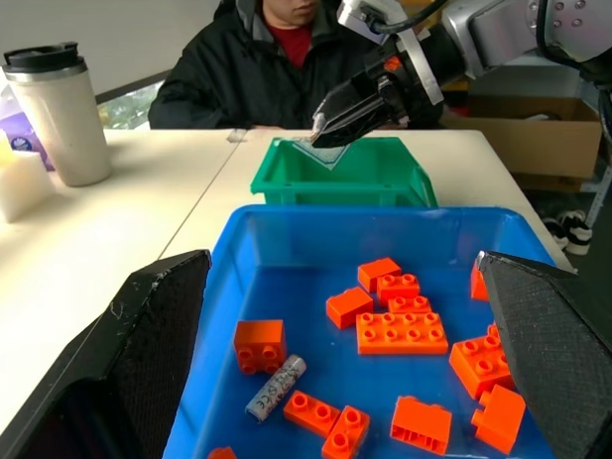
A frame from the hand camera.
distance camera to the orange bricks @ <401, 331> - 10.5 inches
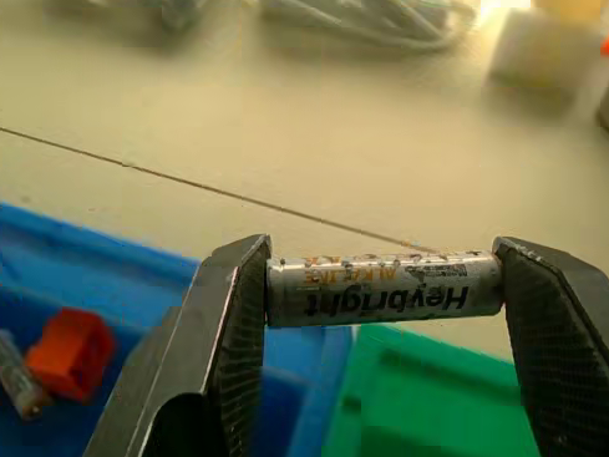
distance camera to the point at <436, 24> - 16.4 inches
